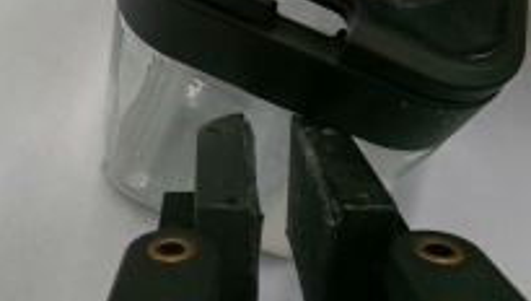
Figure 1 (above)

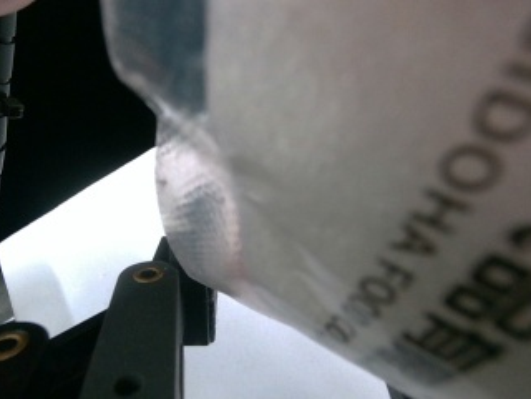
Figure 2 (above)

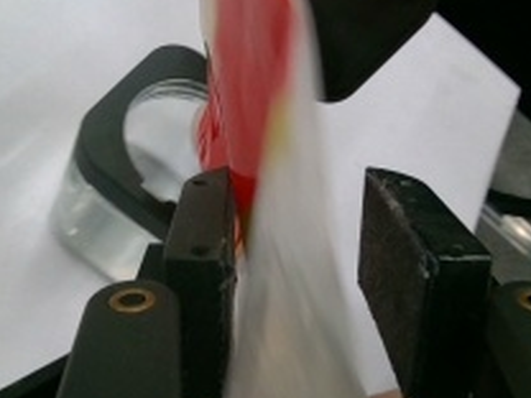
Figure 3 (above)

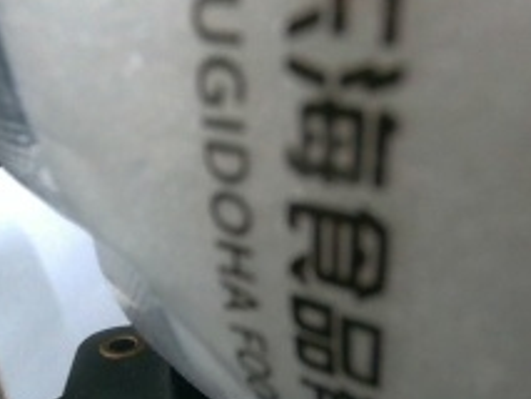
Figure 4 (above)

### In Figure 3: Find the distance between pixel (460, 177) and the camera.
Approx. 15.7 inches

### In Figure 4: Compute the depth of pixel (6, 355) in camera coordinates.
Approx. 9.9 inches

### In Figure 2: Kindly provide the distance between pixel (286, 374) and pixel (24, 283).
Approx. 9.1 inches

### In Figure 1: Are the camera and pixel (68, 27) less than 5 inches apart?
No

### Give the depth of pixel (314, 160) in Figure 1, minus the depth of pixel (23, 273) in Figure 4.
-7.6 inches

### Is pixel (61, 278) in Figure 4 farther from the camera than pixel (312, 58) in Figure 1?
Yes

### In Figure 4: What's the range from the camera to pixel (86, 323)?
Approx. 9.8 inches

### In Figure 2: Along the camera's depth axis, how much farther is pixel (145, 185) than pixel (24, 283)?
Approx. 2.2 inches

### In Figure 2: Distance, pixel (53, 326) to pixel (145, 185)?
Approx. 5.7 inches

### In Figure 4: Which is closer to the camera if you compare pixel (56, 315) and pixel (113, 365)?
Pixel (113, 365)

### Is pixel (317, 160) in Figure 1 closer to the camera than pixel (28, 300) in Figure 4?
Yes

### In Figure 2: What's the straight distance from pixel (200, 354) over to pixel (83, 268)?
Approx. 5.2 inches

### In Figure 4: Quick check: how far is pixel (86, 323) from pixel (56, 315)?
Approx. 0.8 inches

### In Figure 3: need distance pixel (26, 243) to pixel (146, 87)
Approx. 3.8 inches

